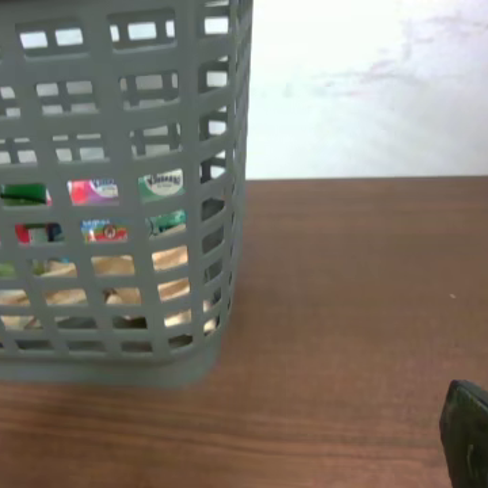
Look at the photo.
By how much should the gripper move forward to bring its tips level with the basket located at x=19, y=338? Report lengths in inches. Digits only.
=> 6.5
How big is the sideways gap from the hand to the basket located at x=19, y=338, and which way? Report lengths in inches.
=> 5.2 left
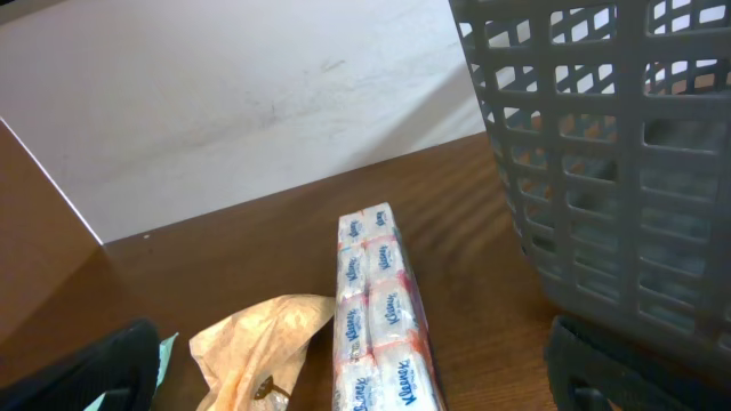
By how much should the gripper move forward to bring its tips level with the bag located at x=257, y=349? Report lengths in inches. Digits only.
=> 5.6
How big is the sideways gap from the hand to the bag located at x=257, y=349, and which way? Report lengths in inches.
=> 3.4 left
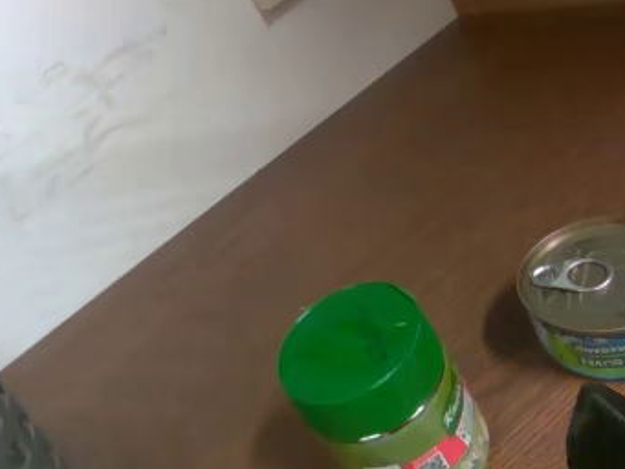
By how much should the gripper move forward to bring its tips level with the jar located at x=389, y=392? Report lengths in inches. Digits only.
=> 4.0
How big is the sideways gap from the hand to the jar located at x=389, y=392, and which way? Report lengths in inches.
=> 1.8 right
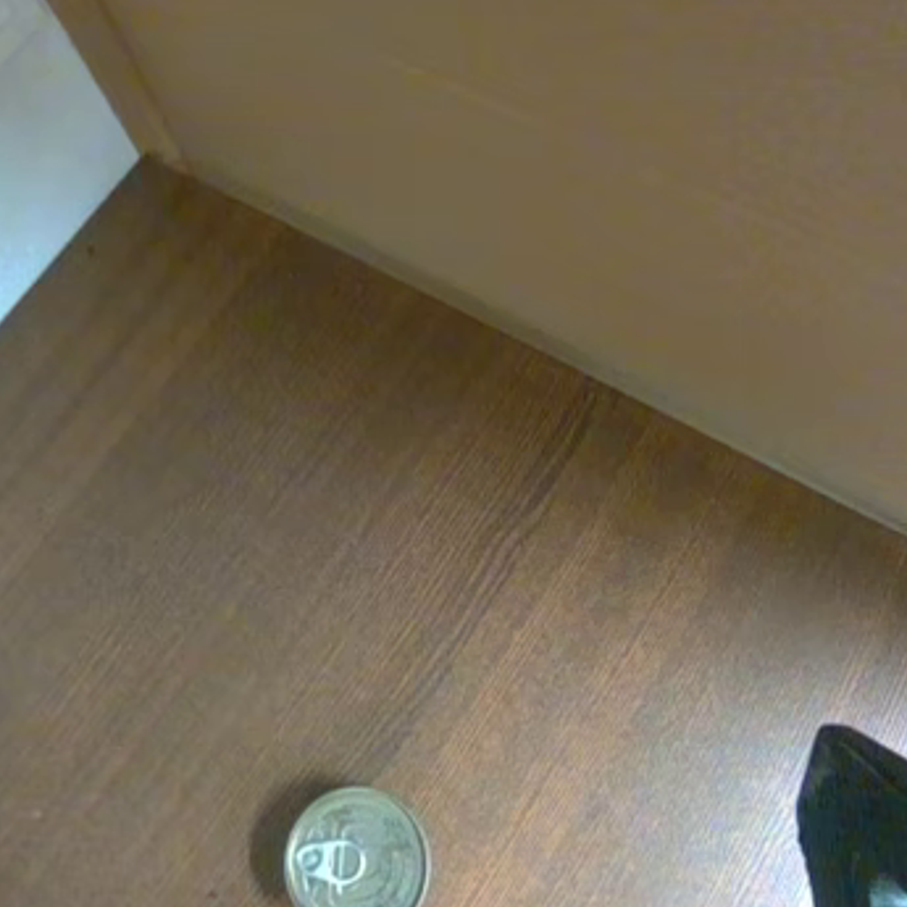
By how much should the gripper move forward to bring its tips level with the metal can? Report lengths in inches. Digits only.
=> 9.6
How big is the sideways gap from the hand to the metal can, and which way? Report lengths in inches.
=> 0.3 left
